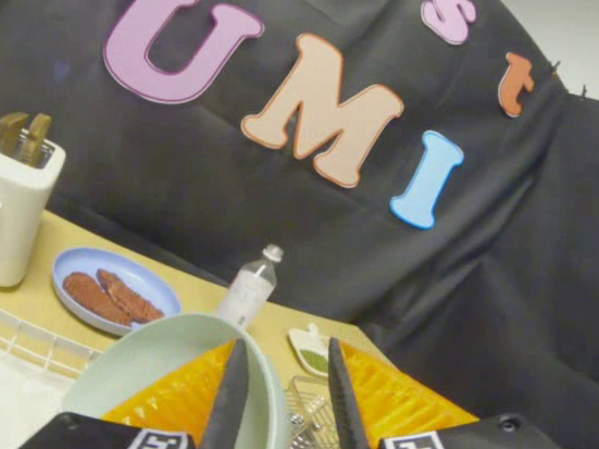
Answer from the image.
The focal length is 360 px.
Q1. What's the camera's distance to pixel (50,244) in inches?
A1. 19.9 in.

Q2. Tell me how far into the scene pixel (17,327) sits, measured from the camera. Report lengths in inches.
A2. 9.7 in.

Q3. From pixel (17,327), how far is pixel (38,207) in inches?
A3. 6.8 in.

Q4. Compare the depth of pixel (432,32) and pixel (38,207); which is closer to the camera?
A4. Pixel (38,207).

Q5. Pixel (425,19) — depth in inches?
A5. 34.1 in.

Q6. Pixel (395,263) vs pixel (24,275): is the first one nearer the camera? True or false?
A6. False.

